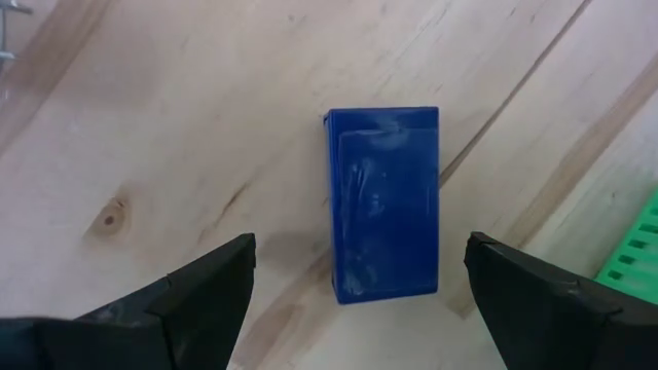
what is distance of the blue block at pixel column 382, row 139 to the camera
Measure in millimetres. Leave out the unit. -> 98
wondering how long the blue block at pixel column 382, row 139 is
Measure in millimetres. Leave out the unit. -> 60
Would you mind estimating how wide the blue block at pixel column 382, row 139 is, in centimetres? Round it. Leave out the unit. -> 3
